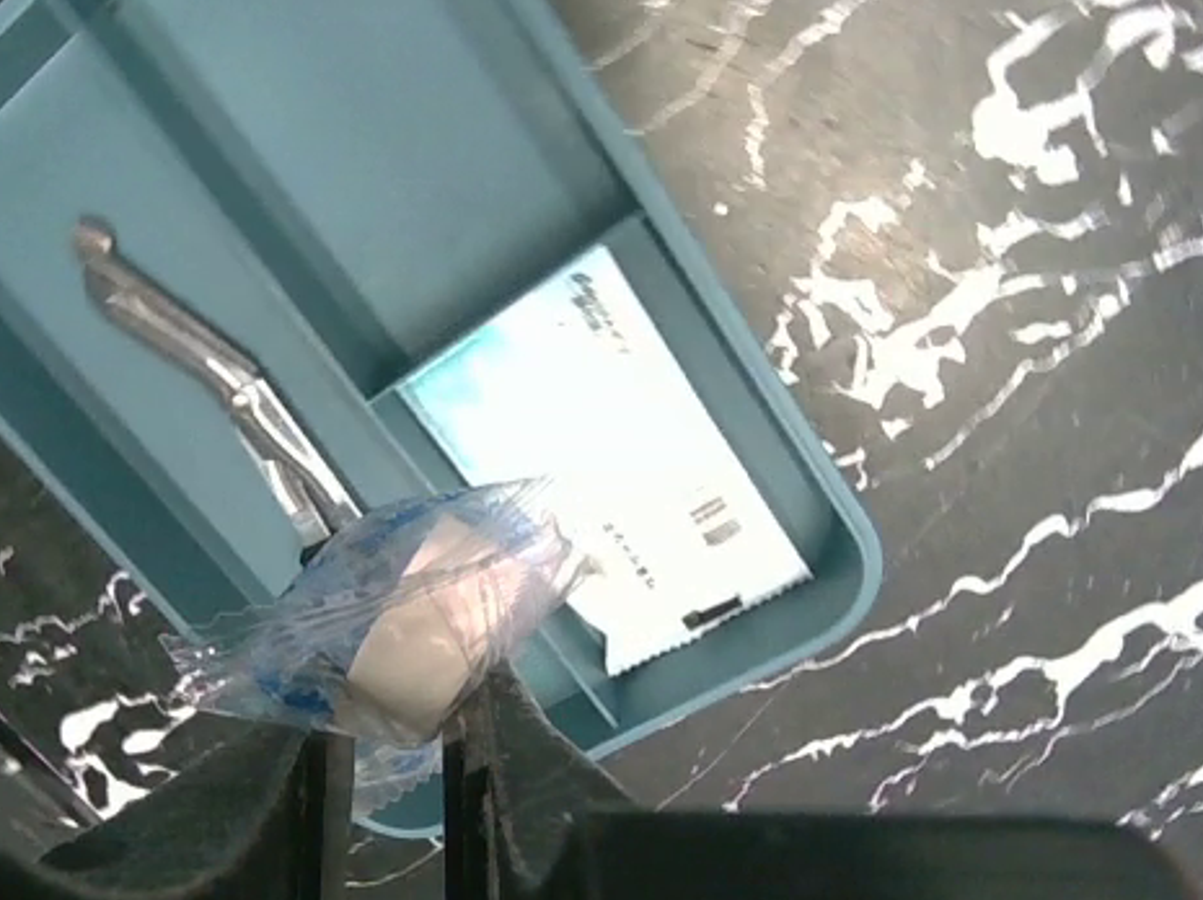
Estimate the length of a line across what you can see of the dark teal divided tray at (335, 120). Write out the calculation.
Actual span ~ 15.4 cm
Edge pixels: (78, 517), (645, 165)
Span in pixels = sqrt((645 - 78)**2 + (517 - 165)**2) = 667 px
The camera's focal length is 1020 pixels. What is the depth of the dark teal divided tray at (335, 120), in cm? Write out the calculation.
Distance = focal length * actual span / span in pixels = 1020 * 15.4 / 667 = 23.6 cm
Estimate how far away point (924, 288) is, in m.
0.227
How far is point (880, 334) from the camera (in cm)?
23.3
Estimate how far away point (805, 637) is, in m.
0.239
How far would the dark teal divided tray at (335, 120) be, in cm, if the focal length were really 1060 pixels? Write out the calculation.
Distance = focal length * actual span / span in pixels = 1060 * 15.4 / 667 = 24.5 cm
